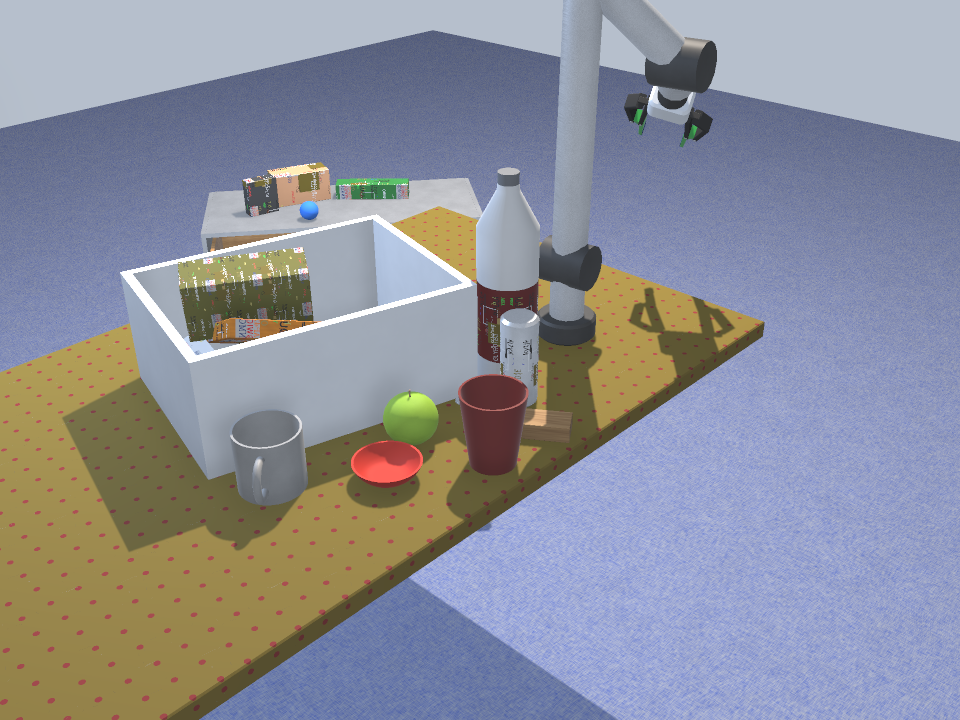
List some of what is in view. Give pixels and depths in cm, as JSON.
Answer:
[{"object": "can", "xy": [520, 348], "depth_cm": 139.1}, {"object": "bottle", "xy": [504, 264], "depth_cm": 139.5}]

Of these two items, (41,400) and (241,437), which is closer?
(241,437)

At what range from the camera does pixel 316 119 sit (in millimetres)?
5506

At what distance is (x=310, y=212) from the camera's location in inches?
91.93

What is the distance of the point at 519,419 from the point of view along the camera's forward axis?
1270 mm

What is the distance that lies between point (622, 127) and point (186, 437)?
172.06 inches

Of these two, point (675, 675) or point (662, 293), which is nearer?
point (662, 293)

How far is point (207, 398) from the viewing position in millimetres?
1250

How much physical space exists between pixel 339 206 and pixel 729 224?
7.370 ft

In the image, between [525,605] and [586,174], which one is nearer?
[586,174]

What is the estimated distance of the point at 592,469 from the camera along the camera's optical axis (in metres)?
2.75

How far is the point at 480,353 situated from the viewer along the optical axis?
148.9 centimetres

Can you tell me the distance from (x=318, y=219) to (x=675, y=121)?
102.3 cm

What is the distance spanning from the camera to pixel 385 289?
5.367 feet

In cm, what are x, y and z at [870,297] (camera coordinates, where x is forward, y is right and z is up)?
(363.1, 137.6, 22.0)

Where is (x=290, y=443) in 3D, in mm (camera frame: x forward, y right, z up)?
(1229, -226, -100)

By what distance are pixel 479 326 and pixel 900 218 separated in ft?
10.95

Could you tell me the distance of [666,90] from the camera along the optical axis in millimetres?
1486
